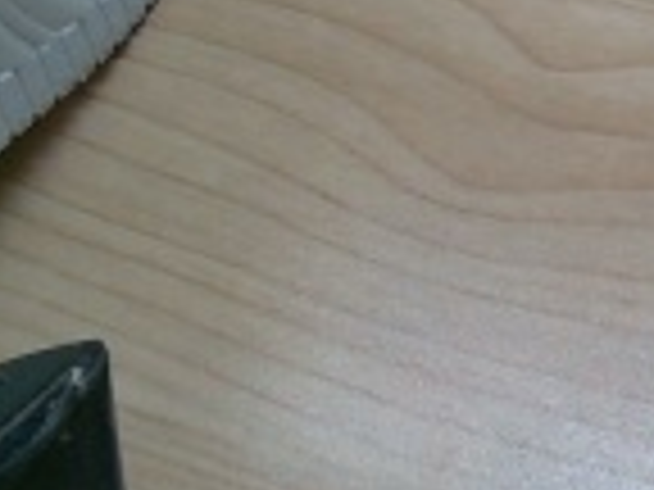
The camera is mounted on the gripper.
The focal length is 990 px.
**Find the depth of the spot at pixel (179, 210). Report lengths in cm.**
15.9cm.

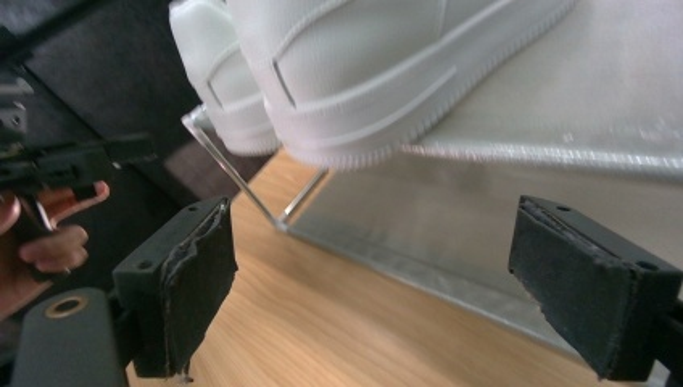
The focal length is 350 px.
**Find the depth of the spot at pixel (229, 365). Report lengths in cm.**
39.2cm.

